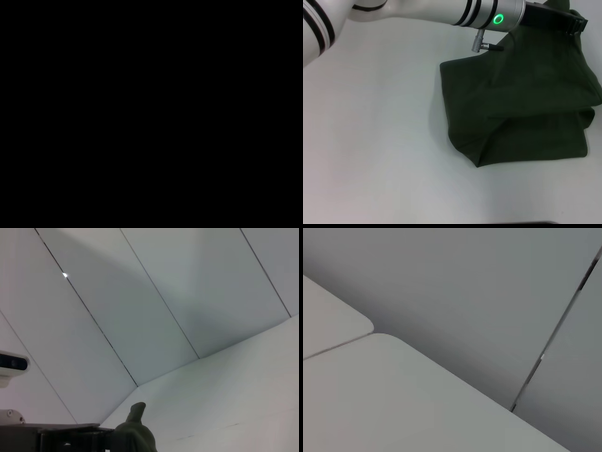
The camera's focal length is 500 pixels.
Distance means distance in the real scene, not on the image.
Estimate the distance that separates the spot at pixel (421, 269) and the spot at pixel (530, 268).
6.0 in
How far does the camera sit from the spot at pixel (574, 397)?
24.6 in
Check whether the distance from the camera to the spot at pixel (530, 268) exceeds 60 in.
no
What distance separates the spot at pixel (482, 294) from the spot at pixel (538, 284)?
3.0 in
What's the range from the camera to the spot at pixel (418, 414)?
21.2 in
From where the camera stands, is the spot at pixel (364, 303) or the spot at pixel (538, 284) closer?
the spot at pixel (538, 284)
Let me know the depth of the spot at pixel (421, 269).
26.3 in
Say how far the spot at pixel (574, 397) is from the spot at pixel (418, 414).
8.2 in
